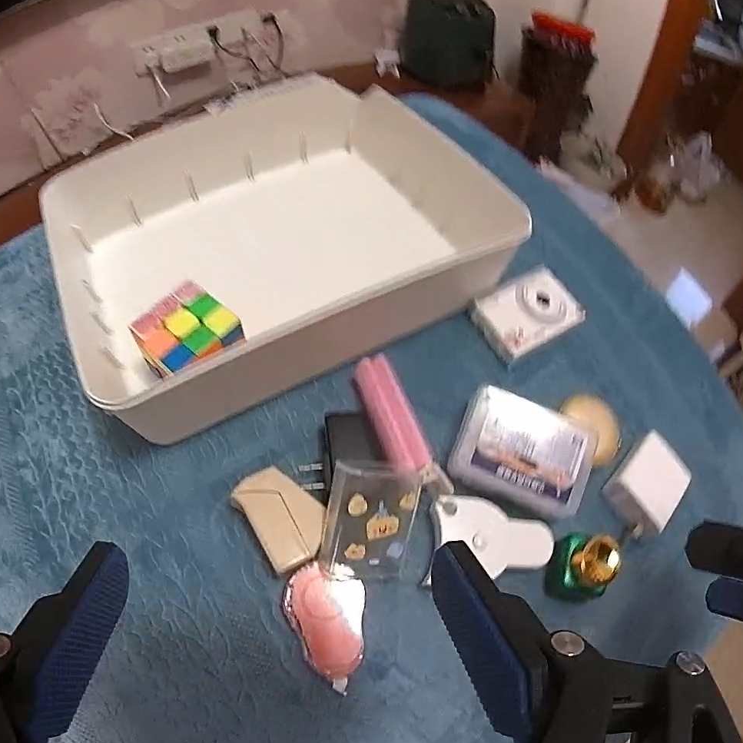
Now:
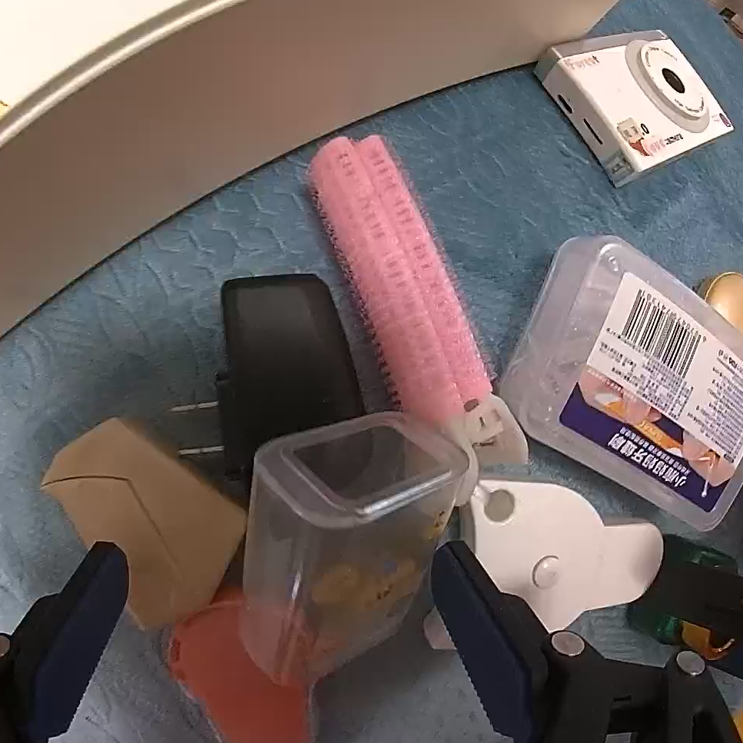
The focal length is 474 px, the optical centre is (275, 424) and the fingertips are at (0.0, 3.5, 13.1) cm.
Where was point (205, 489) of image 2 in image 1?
[316, 502]
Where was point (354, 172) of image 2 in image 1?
[370, 373]
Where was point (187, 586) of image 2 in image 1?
[304, 549]
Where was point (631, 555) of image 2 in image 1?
[533, 538]
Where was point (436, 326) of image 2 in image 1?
[409, 434]
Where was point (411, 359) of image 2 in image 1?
[394, 450]
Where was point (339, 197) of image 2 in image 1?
[366, 384]
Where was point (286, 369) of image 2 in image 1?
[352, 449]
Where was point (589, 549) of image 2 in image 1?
[503, 531]
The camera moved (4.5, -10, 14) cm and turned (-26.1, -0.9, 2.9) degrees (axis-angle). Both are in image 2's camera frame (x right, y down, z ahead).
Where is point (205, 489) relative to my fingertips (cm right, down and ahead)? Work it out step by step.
Match in image 1: (316, 502)
Lens distortion: small
Corrected for the turn = (316, 502) rotated by (26.1, 0.9, -2.9) degrees = (323, 279)
Disparity in y = 279 - 489 = -210 px
Pixels from centre = 279 - 424 = -145 px
Depth = (focal length · move down - pixels from centre · move ahead) / disparity = (474 · (-10) - (-145) · 14) / (-210) = (-4740 - (-2030)) / (-210) = -2710 / (-210) = 12.9 cm
Right of the camera = (x - centre x) · depth / focal length = (205 - 275) · 12.9 / 474 = -1.9 cm
Down from the camera = (y - centre y) · depth / focal length = (489 - 424) · 12.9 / 474 = 1.8 cm
From the fingertips = (right, down, depth) - fingertips = (-1.9, 1.8, 12.9) - (0.0, 3.5, 13.1) = (-1.9, -1.7, -0.2) cm
Between the fingers? maybe
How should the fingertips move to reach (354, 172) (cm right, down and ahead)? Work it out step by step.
Match in image 1: (370, 373)
Lens distortion: too large to triangulate
Depth ≈ 11.5 cm
Right of the camera ≈ 2.1 cm
Down from the camera ≈ -6.9 cm
From the fingertips = (right, down, depth) - fingertips = (2.1, -6.9, 11.5) - (0.0, 3.5, 13.1) = (2.1, -10.4, -1.6) cm
Between the fingers? no
